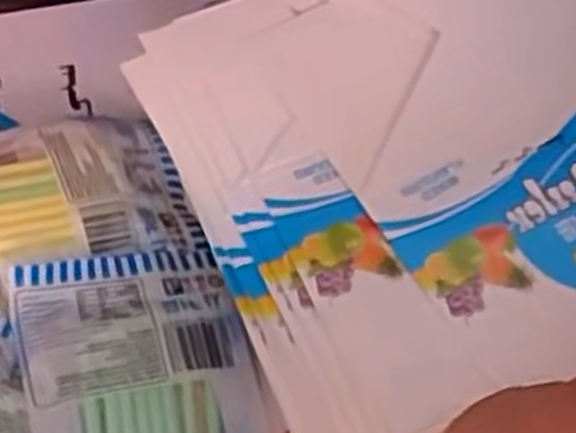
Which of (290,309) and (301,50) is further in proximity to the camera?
(301,50)

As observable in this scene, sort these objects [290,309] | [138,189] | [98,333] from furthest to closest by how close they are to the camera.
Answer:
[138,189] → [98,333] → [290,309]

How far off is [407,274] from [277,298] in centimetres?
3.4

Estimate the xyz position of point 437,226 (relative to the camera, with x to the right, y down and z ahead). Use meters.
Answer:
(0.039, 0.002, 0.259)

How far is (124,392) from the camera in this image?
27.5cm

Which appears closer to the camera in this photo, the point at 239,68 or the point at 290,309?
the point at 290,309

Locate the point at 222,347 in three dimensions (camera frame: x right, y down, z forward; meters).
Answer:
(-0.019, 0.038, 0.292)

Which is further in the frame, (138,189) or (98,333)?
(138,189)

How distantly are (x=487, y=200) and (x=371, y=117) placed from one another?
41 millimetres

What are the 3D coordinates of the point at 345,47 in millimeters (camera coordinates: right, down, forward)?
(17, -50, 295)

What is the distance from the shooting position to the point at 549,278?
0.820 ft

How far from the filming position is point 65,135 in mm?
320

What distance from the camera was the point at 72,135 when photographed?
321mm

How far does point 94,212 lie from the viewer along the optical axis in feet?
1.000

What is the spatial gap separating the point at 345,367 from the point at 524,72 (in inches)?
4.11

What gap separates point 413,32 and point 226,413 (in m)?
0.124

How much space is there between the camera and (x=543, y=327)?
244 millimetres

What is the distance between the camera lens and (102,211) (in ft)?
1.004

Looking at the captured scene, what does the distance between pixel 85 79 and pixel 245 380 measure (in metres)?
0.133

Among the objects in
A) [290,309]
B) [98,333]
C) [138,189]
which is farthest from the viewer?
[138,189]

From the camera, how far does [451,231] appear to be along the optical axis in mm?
258

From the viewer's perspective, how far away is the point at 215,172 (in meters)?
0.278

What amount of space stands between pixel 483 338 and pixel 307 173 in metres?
0.066
